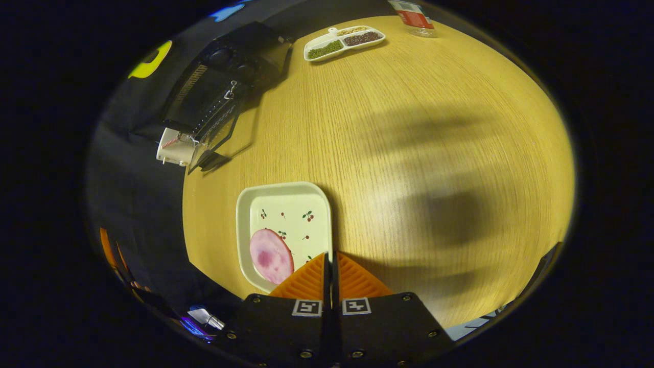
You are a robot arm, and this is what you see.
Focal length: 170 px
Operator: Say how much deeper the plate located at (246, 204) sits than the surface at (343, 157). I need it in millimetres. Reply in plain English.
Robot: It's 42 mm farther away.
